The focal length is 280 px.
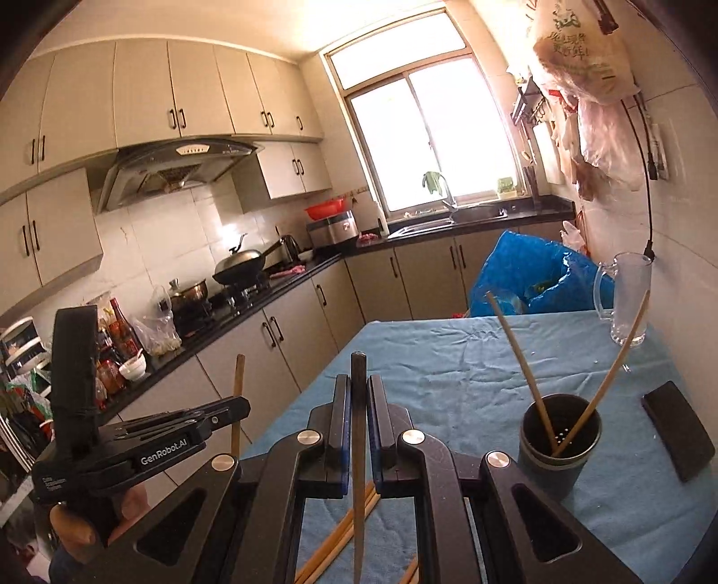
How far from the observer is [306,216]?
2266 millimetres

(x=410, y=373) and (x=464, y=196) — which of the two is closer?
(x=410, y=373)

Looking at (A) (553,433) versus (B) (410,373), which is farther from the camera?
(B) (410,373)

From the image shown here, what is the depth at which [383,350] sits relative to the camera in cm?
59.6

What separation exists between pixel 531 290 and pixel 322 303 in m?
1.120

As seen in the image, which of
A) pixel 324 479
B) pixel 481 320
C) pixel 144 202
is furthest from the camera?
pixel 144 202

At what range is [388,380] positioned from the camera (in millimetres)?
492

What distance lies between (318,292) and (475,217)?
3.369 ft

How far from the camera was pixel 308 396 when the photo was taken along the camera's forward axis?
0.512 metres

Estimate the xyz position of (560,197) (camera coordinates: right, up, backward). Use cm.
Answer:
(122.2, 67.0, -118.1)

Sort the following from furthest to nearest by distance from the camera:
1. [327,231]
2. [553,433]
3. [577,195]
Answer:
[327,231] → [577,195] → [553,433]

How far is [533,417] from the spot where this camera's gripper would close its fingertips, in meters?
0.197

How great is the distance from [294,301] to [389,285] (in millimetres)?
641

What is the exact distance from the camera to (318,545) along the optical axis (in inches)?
8.82

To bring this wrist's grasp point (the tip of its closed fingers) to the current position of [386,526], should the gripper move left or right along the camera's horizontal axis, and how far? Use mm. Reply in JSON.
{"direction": "right", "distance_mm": 35}

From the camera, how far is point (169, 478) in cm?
73.7

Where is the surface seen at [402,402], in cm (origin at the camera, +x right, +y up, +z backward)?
(7.9, -14.7, -42.5)

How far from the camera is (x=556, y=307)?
0.518 metres

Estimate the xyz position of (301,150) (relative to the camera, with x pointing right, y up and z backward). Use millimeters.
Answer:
(-401, 1244, -1843)

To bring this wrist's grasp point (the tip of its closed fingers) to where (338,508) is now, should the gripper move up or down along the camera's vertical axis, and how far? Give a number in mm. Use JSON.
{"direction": "down", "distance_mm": 201}

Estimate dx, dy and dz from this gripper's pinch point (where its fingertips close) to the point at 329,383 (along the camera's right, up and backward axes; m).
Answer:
(-0.049, -0.107, -0.404)

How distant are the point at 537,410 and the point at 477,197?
1.959m

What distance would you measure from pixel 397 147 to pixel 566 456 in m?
2.231

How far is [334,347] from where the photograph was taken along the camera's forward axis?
164.1 cm

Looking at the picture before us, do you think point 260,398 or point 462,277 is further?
point 462,277

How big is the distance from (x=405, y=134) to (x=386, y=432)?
88.87 inches

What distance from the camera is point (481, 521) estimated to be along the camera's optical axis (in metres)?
0.052
